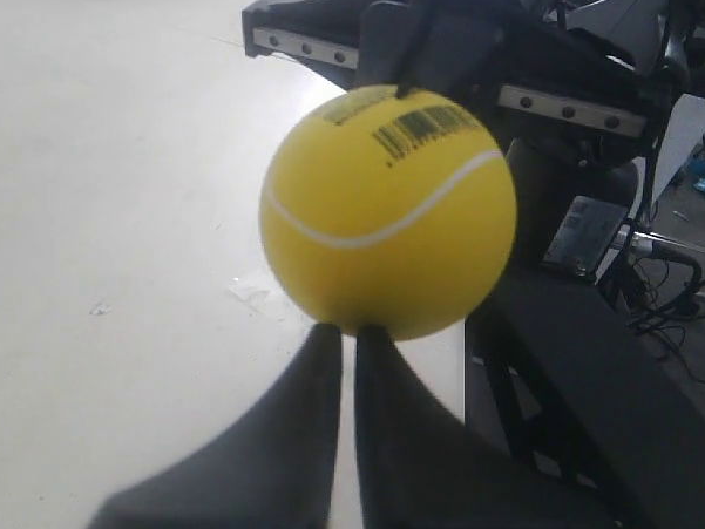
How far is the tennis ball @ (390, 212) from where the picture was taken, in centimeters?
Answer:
11.9 centimeters
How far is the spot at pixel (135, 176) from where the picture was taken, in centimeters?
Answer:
46.5 centimeters
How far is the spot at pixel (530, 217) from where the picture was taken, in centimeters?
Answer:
42.3 centimeters
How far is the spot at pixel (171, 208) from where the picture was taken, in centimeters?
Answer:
44.1 centimeters
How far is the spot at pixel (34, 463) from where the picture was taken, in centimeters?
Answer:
26.7 centimeters
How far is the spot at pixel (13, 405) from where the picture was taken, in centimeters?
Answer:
28.8 centimeters
